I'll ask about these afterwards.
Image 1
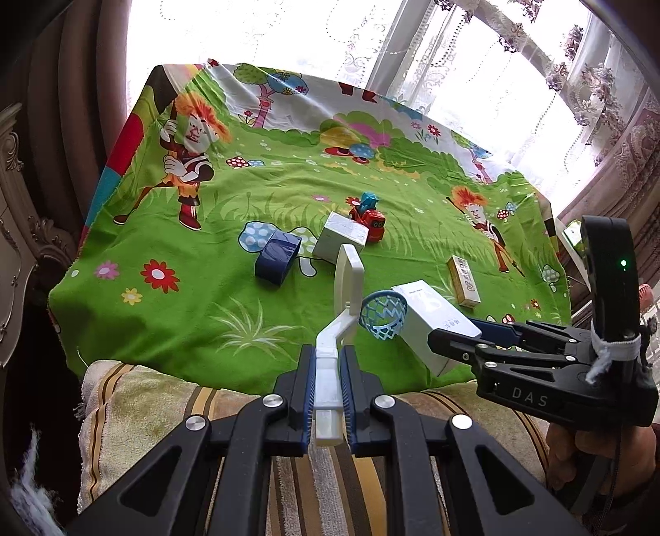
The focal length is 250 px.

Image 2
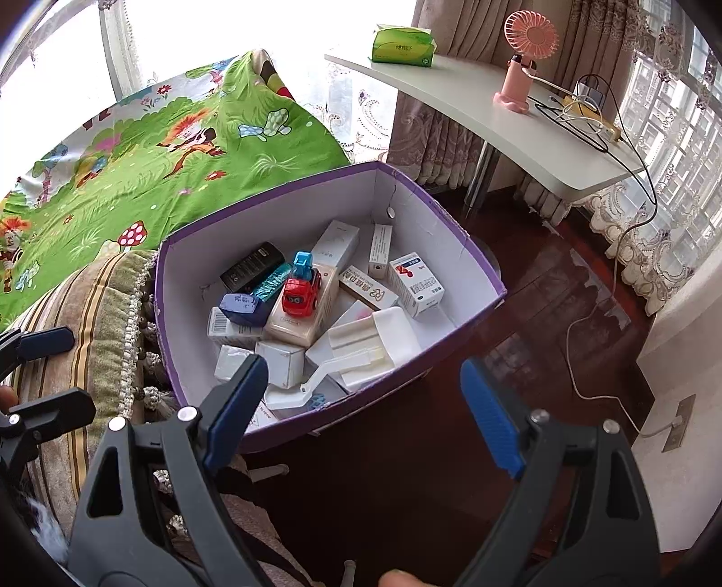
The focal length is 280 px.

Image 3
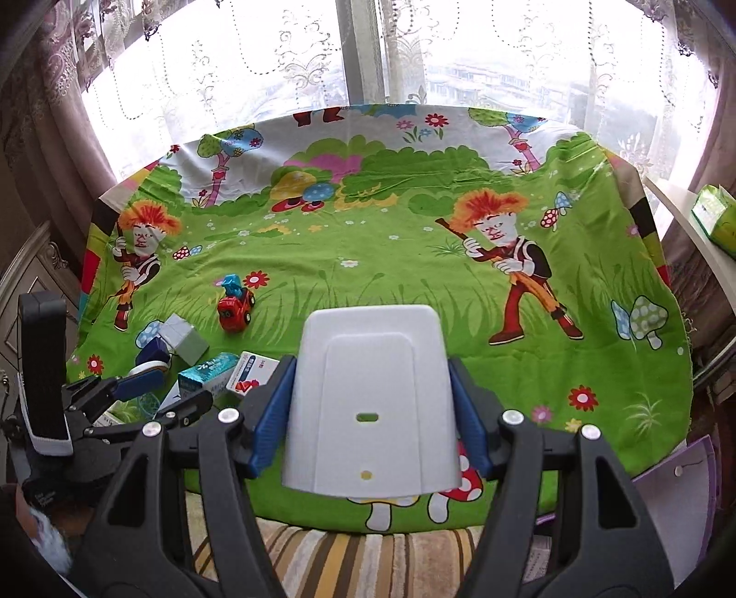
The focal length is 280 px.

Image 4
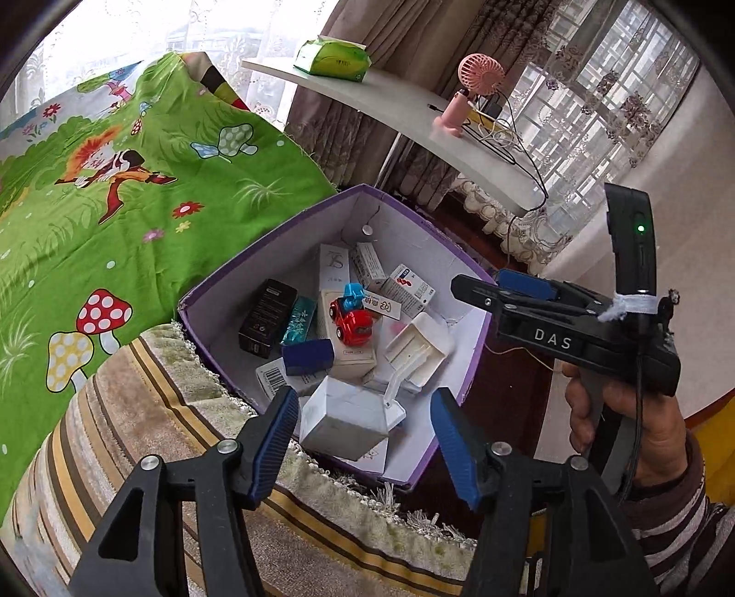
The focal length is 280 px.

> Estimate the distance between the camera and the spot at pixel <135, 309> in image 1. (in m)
0.152
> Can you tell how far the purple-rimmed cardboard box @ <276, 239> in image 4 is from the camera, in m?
0.276
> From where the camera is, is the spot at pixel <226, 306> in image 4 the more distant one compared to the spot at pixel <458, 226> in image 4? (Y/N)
N
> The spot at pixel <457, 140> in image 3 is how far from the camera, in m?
0.448
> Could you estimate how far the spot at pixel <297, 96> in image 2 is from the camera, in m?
0.708
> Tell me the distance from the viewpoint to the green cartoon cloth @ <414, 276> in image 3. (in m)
0.328
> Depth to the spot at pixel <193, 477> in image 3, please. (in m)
0.179
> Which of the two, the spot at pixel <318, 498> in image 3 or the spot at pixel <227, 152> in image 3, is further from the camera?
spot at pixel <227, 152> in image 3
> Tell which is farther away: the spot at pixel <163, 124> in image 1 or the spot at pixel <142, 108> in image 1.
spot at pixel <163, 124> in image 1
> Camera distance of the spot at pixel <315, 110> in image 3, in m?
0.481
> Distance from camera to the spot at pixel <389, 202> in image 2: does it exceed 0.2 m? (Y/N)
Y
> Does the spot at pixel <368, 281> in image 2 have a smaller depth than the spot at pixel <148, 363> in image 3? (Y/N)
N
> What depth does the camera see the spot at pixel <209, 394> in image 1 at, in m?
0.127
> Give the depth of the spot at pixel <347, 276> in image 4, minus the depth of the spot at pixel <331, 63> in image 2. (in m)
-0.232
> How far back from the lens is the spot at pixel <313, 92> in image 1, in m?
0.446
